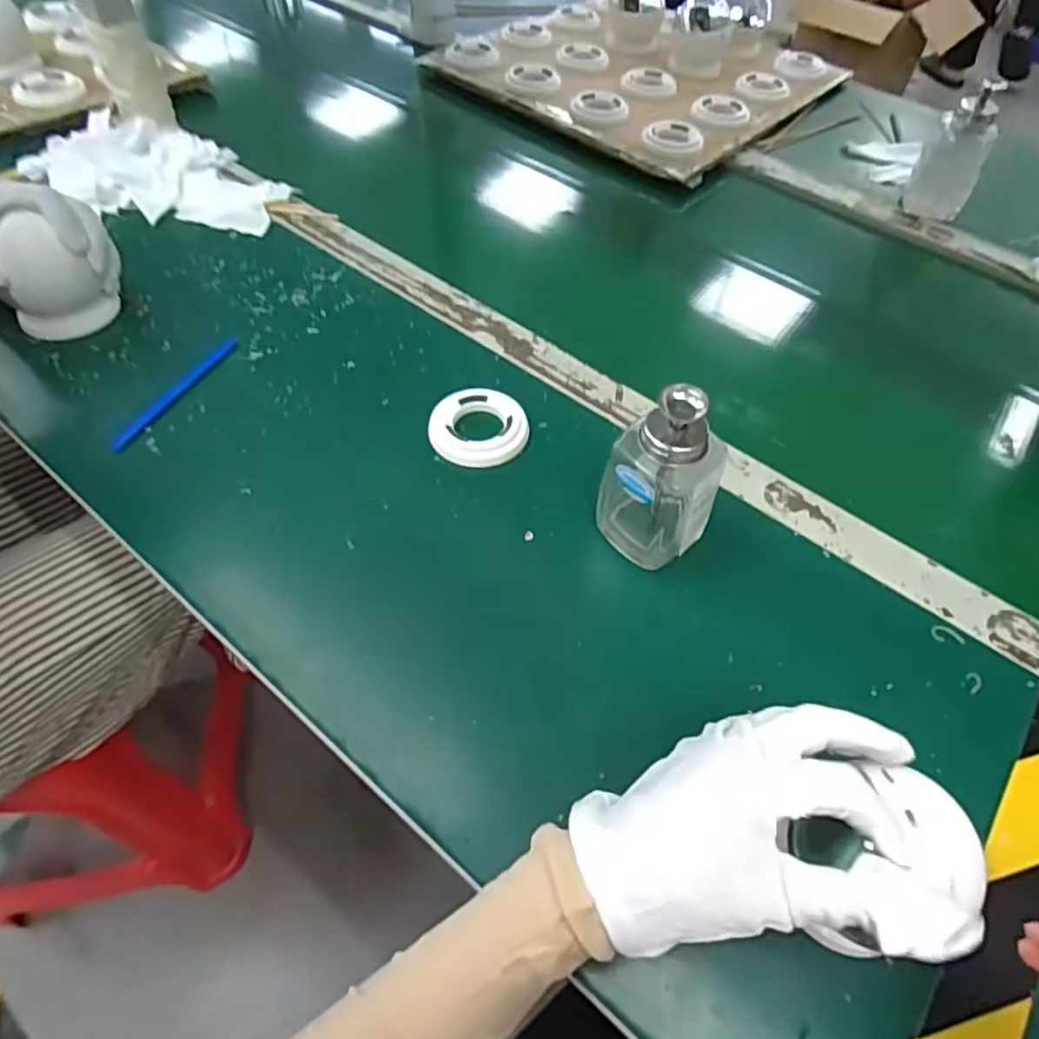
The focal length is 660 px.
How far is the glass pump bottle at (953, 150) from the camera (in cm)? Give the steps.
Opposite edges: (987, 77), (926, 218)
True span ≈ 16.4 cm
Span in the image = sqrt((987 - 926)^2 + (218 - 77)^2) = 154 px
Depth = focal length * true span / span in the image = 660 * 16.4 / 154 = 70.3 cm
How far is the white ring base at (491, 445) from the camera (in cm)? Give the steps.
Opposite edges: (427, 428), (530, 428)
True span ≈ 7.6 cm
Span in the image = 530 - 427 = 103 px
Depth = focal length * true span / span in the image = 660 * 7.6 / 103 = 48.7 cm
